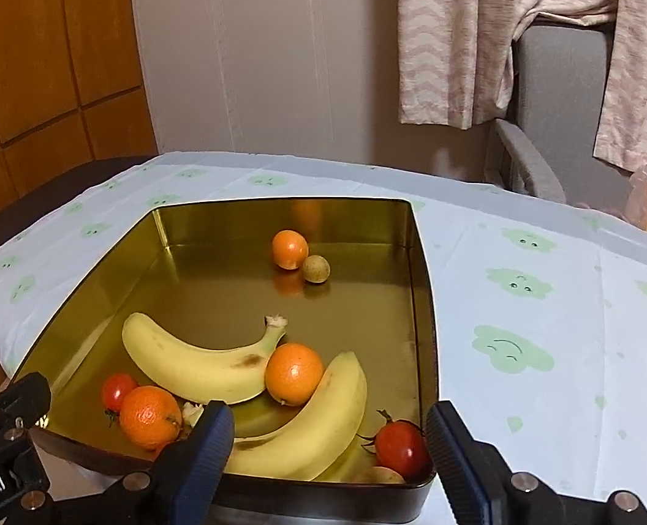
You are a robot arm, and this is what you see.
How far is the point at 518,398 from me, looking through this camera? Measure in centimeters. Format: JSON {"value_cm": 22.2}
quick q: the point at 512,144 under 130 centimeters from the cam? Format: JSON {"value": true}
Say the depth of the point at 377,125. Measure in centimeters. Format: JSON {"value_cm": 130.7}
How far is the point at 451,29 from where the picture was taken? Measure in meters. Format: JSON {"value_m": 0.898}
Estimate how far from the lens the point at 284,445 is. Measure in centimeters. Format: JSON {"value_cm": 17.7}
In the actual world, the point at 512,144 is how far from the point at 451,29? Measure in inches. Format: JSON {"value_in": 16.8}
